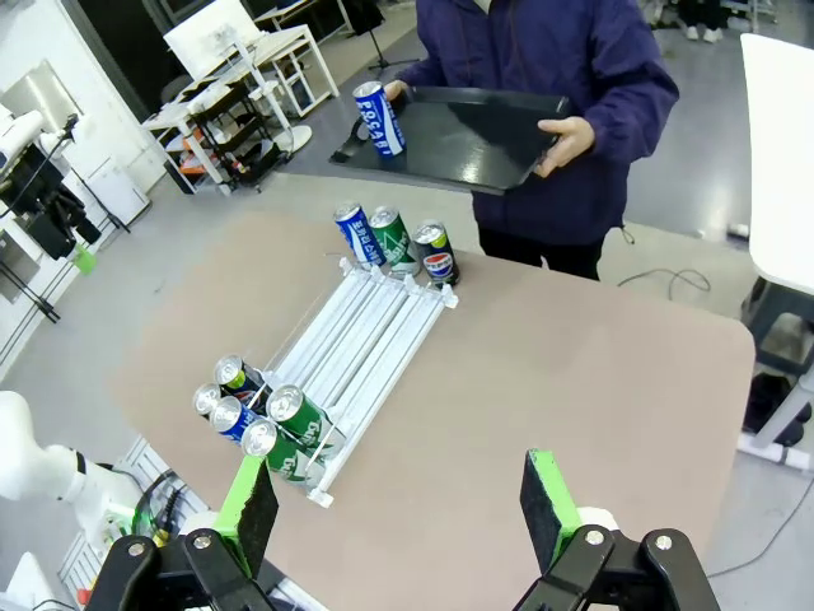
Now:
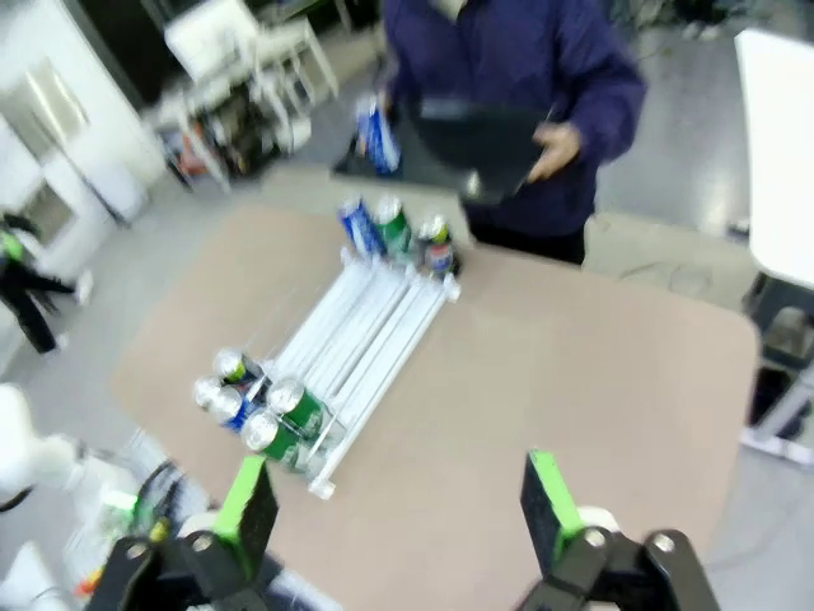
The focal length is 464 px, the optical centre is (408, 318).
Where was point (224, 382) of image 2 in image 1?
[224, 390]
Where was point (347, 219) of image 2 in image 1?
[346, 226]
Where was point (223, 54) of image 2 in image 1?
[222, 55]
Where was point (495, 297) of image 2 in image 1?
[494, 305]
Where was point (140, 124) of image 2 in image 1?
[139, 126]
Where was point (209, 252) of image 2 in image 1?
[208, 259]
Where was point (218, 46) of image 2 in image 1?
[217, 47]
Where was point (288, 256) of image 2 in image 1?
[287, 263]
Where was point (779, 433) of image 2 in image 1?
[777, 439]
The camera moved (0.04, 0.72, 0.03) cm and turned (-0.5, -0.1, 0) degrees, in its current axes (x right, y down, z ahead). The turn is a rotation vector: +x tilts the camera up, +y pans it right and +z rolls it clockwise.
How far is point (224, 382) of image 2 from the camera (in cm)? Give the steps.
Same point in image 1: (224, 390)
Lens distortion: too large to triangulate
Depth by eye ≈ 64.1 cm
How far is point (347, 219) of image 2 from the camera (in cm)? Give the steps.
Same point in image 1: (346, 226)
Lens distortion: small
Corrected for the turn = (346, 226) rotated by (0.5, 0.1, 0) degrees = (347, 222)
Disparity in y = 222 − 219 = 3 px, too small to triangulate
Depth by eye ≈ 76.9 cm
